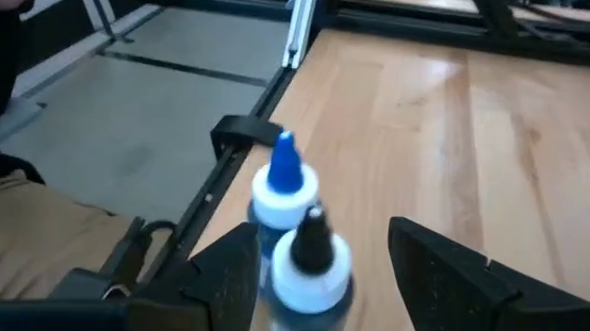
What is the lateral distance, with direction, from the gripper tips to the black frame rail @ x=239, y=137? A rough figure will do. Reply in plain English. Answer: 6cm left or so.
What distance separates the black frame rail @ x=239, y=137 from the camera? A rough figure will do. Reply in plain English. Answer: Its depth is about 30cm.
